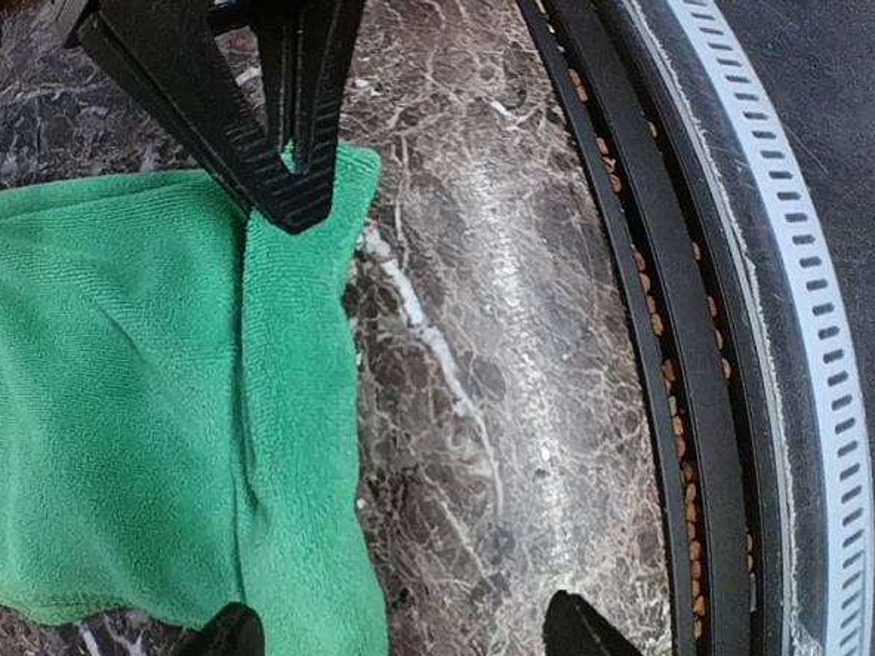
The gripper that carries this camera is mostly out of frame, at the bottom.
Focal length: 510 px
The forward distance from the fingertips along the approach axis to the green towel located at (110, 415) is 62 mm.
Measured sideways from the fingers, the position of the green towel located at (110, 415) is 93 mm left.
